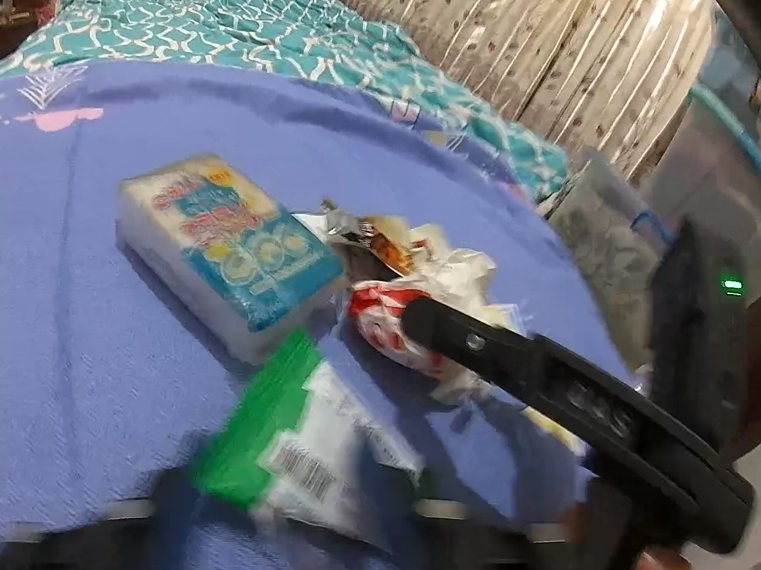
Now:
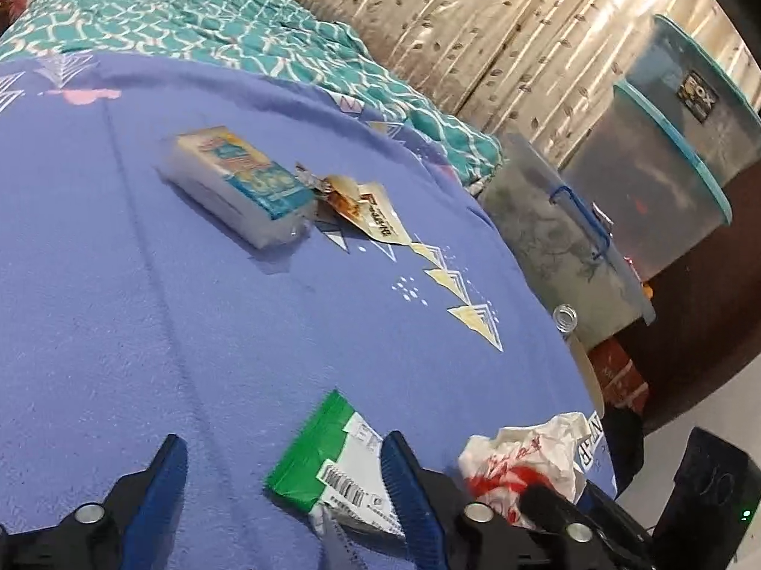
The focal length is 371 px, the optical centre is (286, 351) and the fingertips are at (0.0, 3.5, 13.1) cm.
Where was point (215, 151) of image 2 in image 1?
[180, 203]
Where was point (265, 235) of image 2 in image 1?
[249, 347]
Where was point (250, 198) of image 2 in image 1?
[220, 292]
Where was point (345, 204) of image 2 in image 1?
[395, 253]
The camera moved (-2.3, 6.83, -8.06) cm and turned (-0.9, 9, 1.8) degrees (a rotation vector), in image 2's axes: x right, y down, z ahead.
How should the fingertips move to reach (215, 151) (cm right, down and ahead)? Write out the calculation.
Match in image 1: (180, 203)
Lens distortion: noticeable, but triangulation still works here
With the camera's turn undone = (180, 203) rotated by (0.9, -9, -1.8) degrees = (107, 191)
Disparity in x = 107 - 215 = -108 px
Pixels from centre = 107 - 286 = -179 px
Depth = (focal length · move right - pixels from centre · move ahead) / disparity = (371 · (-2.3) - (-179) · (-8.06)) / (-108) = (-853.3 - 1442.74) / (-108) = -2296.04 / (-108) = 21.3 cm
Right of the camera ≈ -4.6 cm
Down from the camera ≈ -13.1 cm
Offset = (right, down, depth) - fingertips = (-4.6, -13.1, 21.3) - (0.0, 3.5, 13.1) = (-4.6, -16.6, 8.2) cm
If I closed now, would that point be between the fingertips? no
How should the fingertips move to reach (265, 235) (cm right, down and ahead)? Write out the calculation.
Match in image 1: (249, 347)
Lens distortion: small
With the camera's turn undone = (249, 347) rotated by (0.9, -9, -1.8) degrees = (188, 343)
Disparity in y = 343 - 235 = 108 px
Pixels from centre = 343 - 351 = -8 px
Depth = (focal length · move down - pixels from centre · move ahead) / disparity = (371 · 6.83 - (-8) · (-8.06)) / 108 = (2533.93 - 64.48) / 108 = 2469.45 / 108 = 22.9 cm
Right of the camera ≈ -1.3 cm
Down from the camera ≈ -7.5 cm
Offset = (right, down, depth) - fingertips = (-1.3, -7.5, 22.9) - (0.0, 3.5, 13.1) = (-1.3, -11.0, 9.8) cm
If I closed now, would that point be between the fingertips? no
